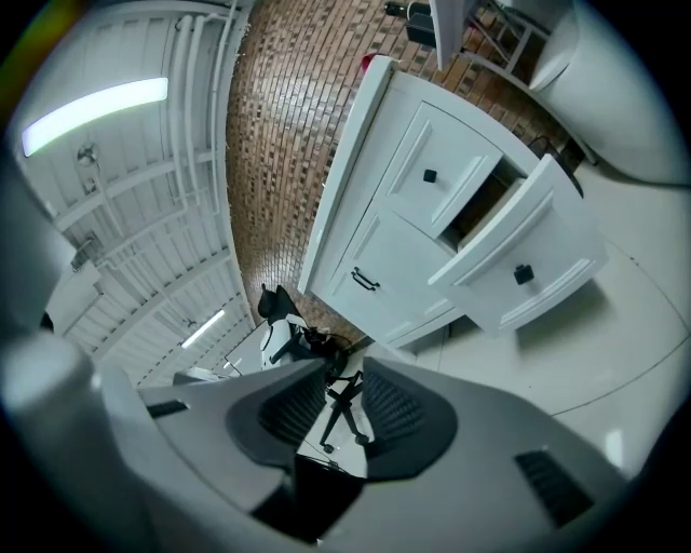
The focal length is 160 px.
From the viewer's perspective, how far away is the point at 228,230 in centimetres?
233.3

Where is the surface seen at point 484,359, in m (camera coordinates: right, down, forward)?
(0.511, 0.314, 0.448)

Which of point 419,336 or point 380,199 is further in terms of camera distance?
point 419,336

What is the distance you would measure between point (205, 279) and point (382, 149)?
4340 mm

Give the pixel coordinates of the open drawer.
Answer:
(528, 266)

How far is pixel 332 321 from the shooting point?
85.16 inches

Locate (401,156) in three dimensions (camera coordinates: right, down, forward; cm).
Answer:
(13.9, -29.2, 34.1)

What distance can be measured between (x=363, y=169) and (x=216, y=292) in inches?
192.95

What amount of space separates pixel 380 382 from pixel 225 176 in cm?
249.4

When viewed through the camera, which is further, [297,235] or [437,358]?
[297,235]

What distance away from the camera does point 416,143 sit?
305 mm

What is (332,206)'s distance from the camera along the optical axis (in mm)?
505

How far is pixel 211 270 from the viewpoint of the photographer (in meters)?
2.860

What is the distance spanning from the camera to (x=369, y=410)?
92mm

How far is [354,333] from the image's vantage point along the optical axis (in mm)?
2053

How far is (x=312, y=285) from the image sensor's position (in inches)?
35.48

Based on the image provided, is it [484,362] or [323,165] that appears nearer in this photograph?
[484,362]

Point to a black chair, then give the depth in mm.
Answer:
(343,408), 843 mm

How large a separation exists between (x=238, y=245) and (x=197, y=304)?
2.425 meters
